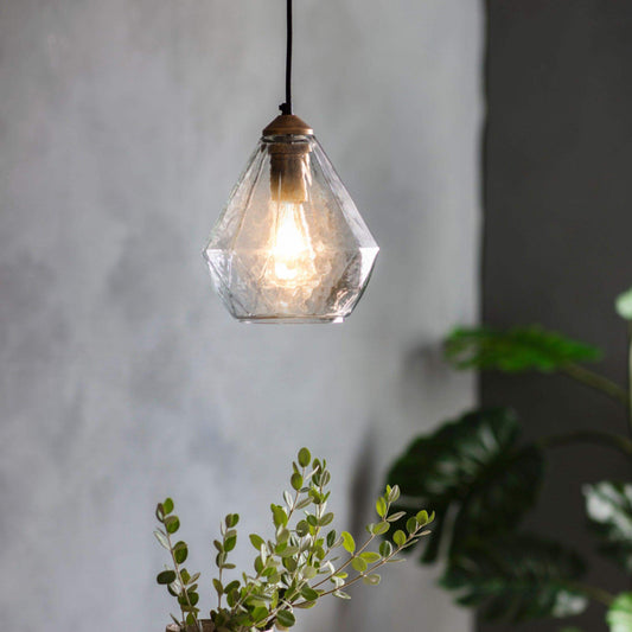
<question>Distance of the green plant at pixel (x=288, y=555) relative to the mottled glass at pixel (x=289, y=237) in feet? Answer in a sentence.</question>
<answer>distance from the mottled glass at pixel (x=289, y=237) to the green plant at pixel (x=288, y=555) is roughly 1.2 ft</answer>
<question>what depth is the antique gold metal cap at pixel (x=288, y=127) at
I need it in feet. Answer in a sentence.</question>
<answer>In camera coordinates, the antique gold metal cap at pixel (x=288, y=127) has a depth of 5.3 ft.</answer>
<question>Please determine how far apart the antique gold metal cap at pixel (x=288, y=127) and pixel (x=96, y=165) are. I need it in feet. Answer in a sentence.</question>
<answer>A string stretched from the antique gold metal cap at pixel (x=288, y=127) to pixel (x=96, y=165) would measure 1.2 ft.</answer>
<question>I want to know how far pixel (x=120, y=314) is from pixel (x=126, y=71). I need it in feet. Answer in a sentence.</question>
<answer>The real-world distance between pixel (x=120, y=314) and pixel (x=126, y=71) is approximately 1.1 ft.</answer>
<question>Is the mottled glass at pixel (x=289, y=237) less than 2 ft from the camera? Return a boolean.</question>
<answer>false</answer>
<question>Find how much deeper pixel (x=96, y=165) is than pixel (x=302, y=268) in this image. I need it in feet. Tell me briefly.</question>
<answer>Depth-wise, pixel (x=96, y=165) exceeds pixel (x=302, y=268) by 0.9 ft.</answer>
